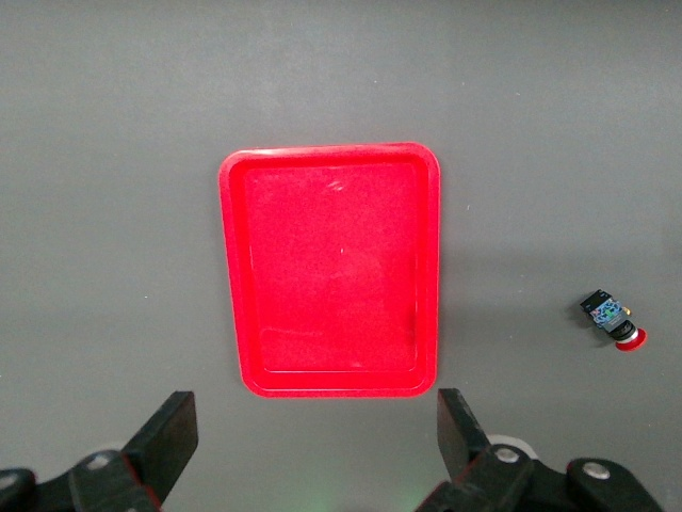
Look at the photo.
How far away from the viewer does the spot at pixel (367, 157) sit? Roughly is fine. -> ~0.50 metres
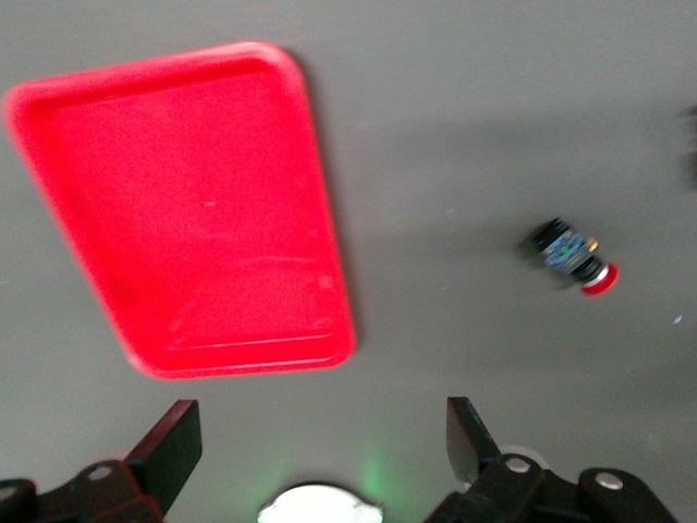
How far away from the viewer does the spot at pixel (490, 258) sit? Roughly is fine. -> ~0.43 metres
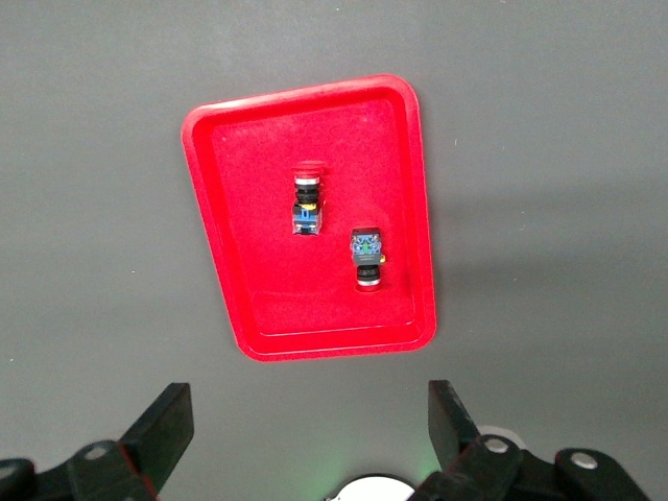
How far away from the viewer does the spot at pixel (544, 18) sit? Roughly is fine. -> ~0.41 metres
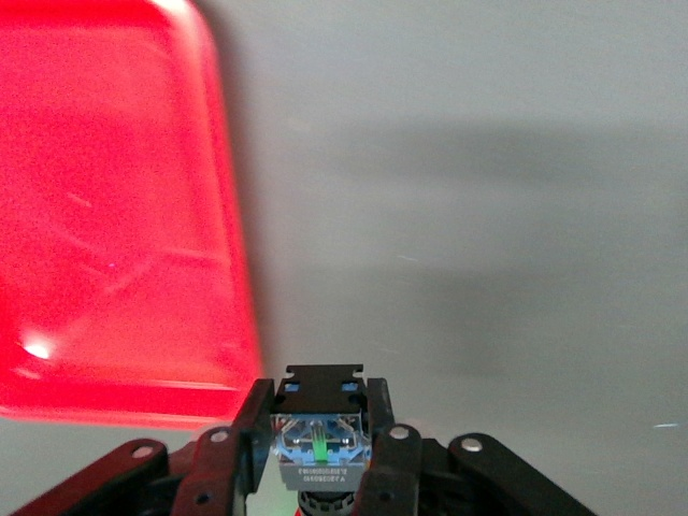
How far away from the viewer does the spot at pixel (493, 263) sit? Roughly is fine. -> ~0.29 metres
